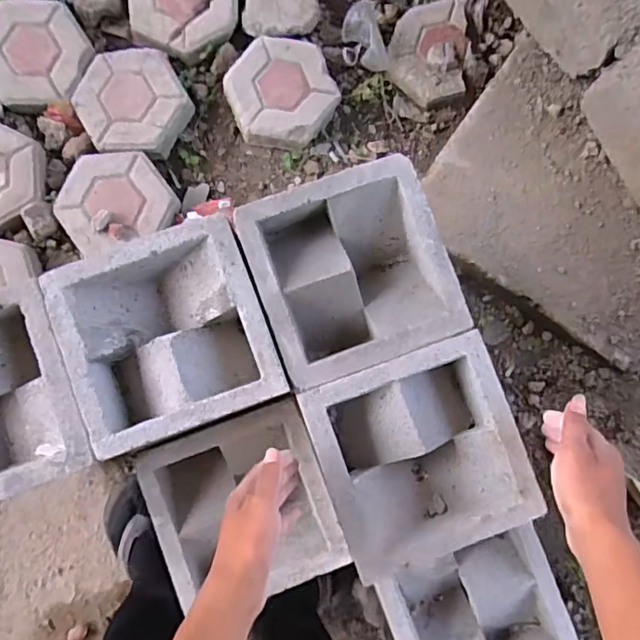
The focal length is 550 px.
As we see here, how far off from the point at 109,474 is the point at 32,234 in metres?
0.468

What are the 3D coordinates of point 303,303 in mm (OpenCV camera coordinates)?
(-17, -17, 579)

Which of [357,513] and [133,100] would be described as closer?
[357,513]

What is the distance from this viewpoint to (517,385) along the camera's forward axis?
1048 millimetres

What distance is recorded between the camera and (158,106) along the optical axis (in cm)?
104.0

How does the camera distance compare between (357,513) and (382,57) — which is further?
(382,57)

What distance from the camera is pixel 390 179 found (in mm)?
580

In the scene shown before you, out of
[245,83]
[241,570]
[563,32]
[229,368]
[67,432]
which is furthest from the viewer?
[245,83]

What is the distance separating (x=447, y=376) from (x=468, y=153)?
0.533 m

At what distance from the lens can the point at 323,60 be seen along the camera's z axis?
42.08 inches

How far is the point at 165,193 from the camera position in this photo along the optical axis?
40.62 inches

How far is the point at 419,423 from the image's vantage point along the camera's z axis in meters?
0.558

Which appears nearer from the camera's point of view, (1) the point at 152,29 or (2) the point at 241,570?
(2) the point at 241,570

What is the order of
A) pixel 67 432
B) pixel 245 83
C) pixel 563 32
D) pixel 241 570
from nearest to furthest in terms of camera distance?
pixel 241 570, pixel 67 432, pixel 563 32, pixel 245 83

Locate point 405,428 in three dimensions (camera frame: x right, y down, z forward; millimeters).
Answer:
(87, 111, 561)

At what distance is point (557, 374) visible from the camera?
102.9 centimetres

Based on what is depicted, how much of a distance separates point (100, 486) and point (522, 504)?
0.756 meters

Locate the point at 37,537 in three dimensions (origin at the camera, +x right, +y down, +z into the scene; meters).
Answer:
(-0.502, 0.387, 0.975)

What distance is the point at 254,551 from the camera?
1.415ft

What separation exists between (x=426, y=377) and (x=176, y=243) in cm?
29.9

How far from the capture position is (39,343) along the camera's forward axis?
0.546 m

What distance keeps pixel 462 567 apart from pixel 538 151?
0.726 metres

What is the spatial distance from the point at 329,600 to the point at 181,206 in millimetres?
790
